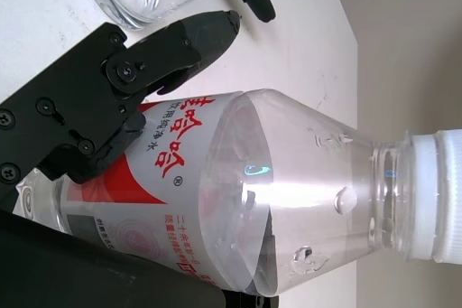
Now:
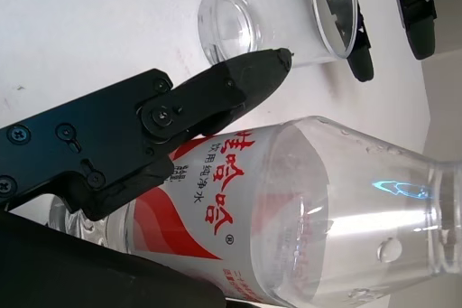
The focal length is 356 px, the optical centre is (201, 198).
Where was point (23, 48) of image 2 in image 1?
out of view
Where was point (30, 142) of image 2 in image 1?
on the gripper
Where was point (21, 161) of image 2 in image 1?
on the gripper
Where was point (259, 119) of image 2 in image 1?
hidden
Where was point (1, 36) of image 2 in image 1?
out of view
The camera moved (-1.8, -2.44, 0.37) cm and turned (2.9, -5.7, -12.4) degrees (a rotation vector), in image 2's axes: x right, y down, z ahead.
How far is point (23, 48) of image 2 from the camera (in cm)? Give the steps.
In image 1: out of view, so can't triangulate
Estimated depth ≈ 15.2 cm
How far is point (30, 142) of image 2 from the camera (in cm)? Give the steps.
In image 1: it moves with the camera, so can't triangulate
Estimated depth ≈ 6.7 cm
